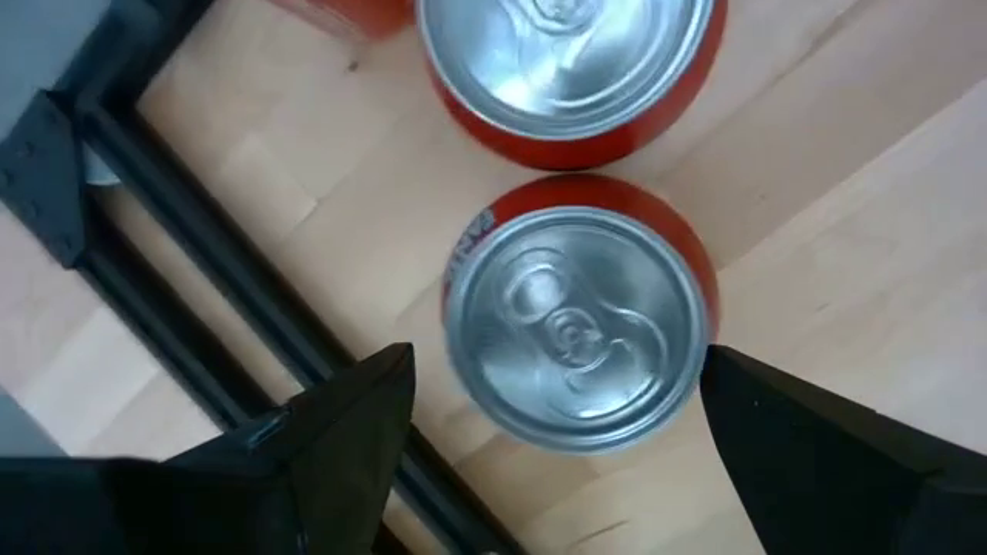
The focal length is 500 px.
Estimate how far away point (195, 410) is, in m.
0.274
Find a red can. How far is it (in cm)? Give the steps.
Location: (571, 76)
Edges: (435, 84), (702, 84)
Size in the image = 702 - 435 = 267 px
True size ≈ 5.6 cm
Depth = focal length × true size / size in the image = 500 × 5.6 / 267 = 10.5 cm
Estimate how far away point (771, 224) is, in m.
0.208
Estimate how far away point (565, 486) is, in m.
0.251
